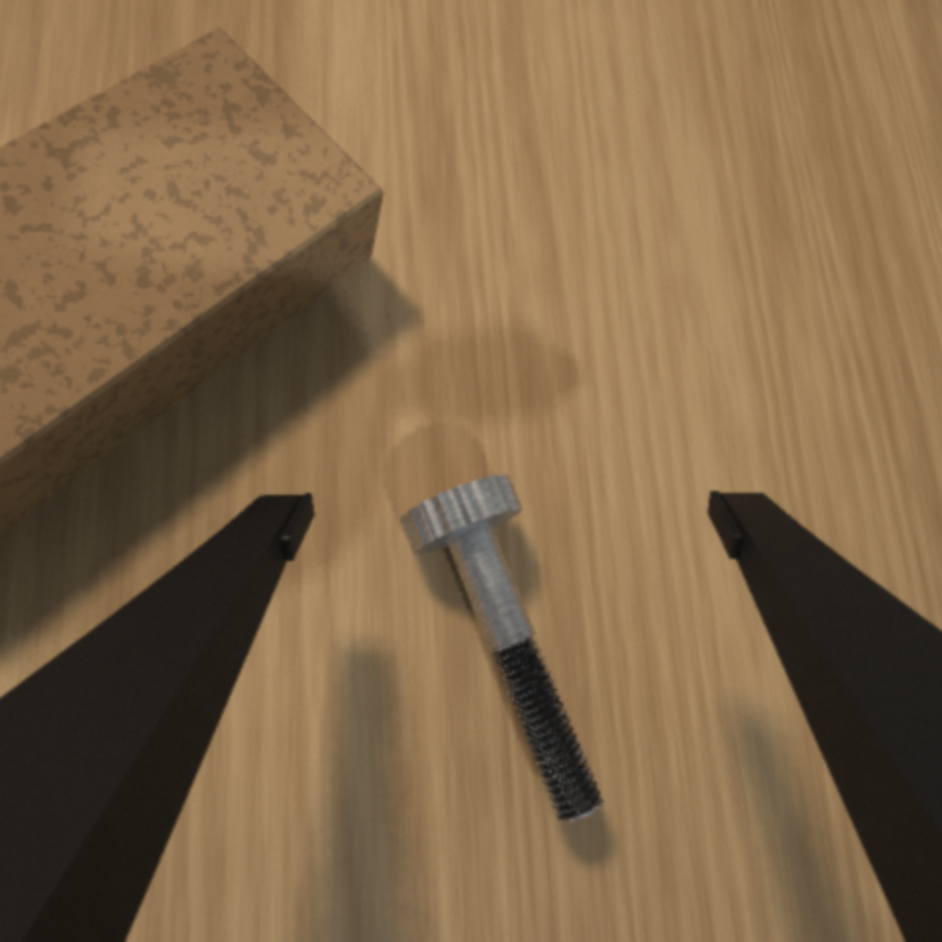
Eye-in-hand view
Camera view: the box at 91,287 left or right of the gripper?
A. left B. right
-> A
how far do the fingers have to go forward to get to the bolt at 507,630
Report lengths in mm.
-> 8 millimetres
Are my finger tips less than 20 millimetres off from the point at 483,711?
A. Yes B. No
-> B
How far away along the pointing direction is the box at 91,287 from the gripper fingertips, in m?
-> 0.024 metres
